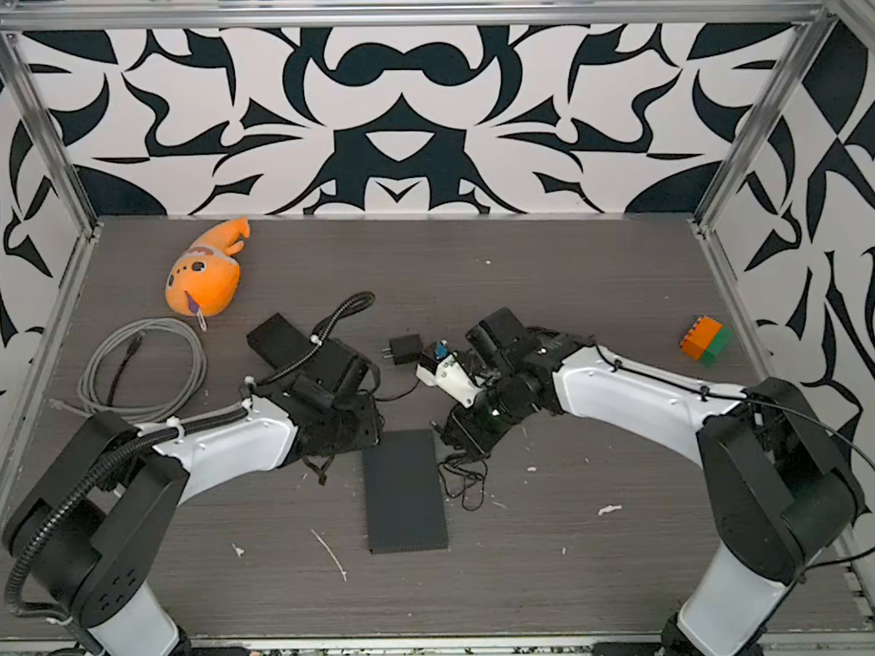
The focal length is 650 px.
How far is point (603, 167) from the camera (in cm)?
121.6
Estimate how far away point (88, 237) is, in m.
1.261
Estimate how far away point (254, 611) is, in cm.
81.7
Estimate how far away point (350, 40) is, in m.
1.021
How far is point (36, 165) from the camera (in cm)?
113.7
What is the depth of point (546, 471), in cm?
92.5
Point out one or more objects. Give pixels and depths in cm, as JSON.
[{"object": "loose black cable", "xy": [137, 337], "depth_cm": 105.2}, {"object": "grey ethernet cable", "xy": [146, 370], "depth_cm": 102.7}, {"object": "orange plush toy", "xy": [203, 284], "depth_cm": 103.5}]
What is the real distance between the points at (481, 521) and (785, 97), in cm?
83.0
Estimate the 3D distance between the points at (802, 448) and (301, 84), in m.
0.861
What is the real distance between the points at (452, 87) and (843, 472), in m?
0.783
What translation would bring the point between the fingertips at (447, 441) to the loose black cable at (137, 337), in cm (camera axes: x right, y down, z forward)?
-48.1, -13.3, 14.0
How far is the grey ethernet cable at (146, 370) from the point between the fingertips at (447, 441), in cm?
48.0
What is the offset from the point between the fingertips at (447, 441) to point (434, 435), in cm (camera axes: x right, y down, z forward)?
-1.7, -0.6, 0.9
